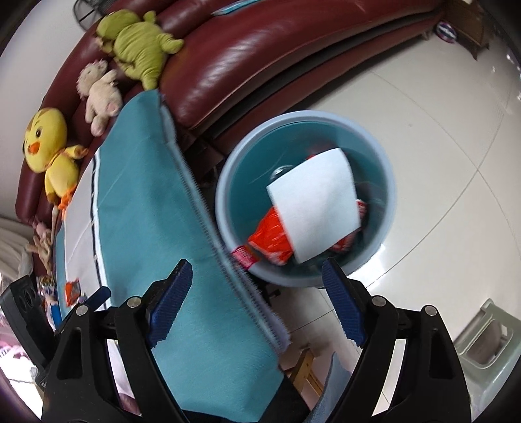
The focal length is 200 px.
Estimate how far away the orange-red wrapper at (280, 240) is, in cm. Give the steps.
Actual size ≈ 6.5 cm
Edge pixels: (258, 223), (293, 251)
Apparent size = √((293 − 258)² + (251 − 223)²) = 45 px
Distance from the camera = focal length × actual size / apparent size = 200 × 6.5 / 45 = 28.9 cm
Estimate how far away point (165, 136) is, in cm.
33.1
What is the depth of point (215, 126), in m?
0.56
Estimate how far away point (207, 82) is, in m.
0.43
